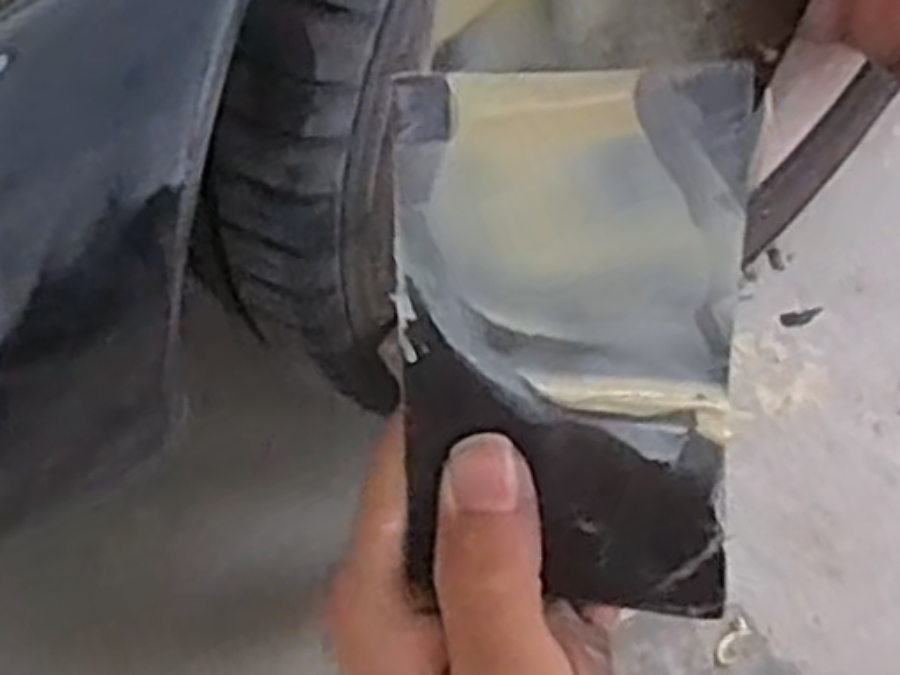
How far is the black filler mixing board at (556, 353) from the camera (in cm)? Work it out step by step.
Edges: (577, 69), (573, 602)
Physical span: about 11.4 cm
Span in pixels = sqrt((577 - 573)^2 + (602 - 69)^2) = 533 px
Focal length: about 1180 px
Distance = focal length * physical span / span in pixels = 1180 * 11.4 / 533 = 25.2 cm
